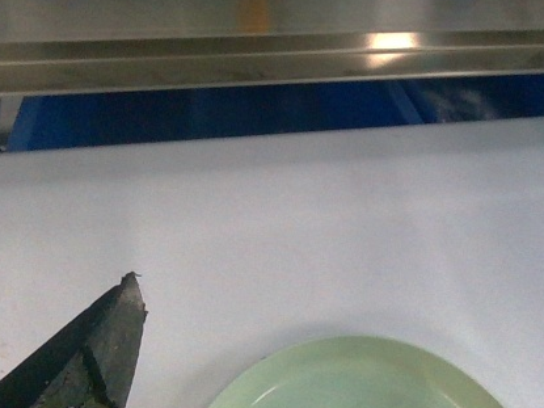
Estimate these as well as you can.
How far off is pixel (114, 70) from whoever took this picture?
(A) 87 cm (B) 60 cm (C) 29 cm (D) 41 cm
(C) 29 cm
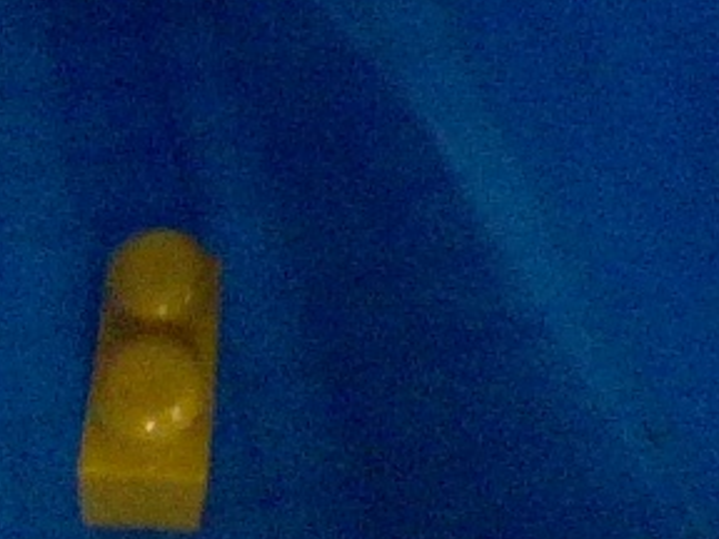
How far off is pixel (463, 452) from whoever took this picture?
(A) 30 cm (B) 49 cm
(A) 30 cm
